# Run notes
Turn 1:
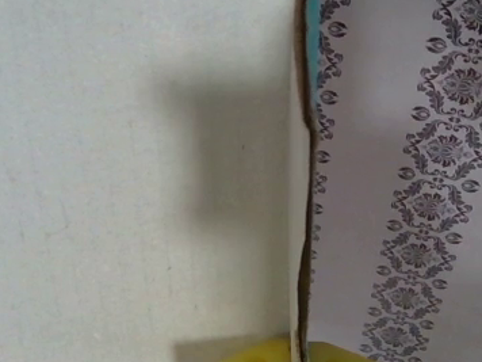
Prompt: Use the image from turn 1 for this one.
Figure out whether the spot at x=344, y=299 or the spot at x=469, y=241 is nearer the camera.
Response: The spot at x=469, y=241 sits closer.

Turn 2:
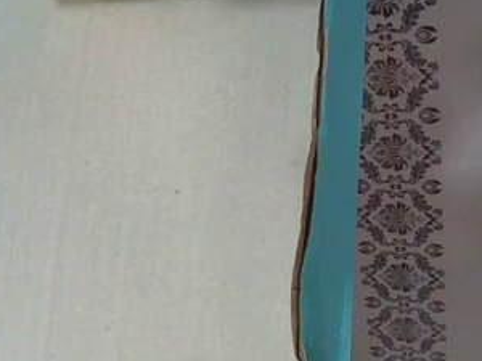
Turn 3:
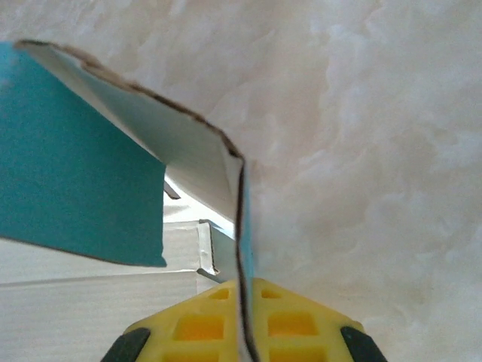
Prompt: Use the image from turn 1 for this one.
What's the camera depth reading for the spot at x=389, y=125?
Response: Somewhere near 44.1 centimeters.

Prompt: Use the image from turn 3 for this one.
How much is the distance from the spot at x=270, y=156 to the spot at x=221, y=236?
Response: 5.0 centimeters

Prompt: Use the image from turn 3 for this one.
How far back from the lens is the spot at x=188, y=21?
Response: Its depth is about 19.5 centimeters.

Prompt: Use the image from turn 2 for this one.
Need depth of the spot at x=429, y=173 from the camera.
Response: I'd estimate 47.2 centimeters.

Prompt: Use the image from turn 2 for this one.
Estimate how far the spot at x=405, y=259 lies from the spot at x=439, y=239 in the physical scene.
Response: I'd say 3.5 centimeters.

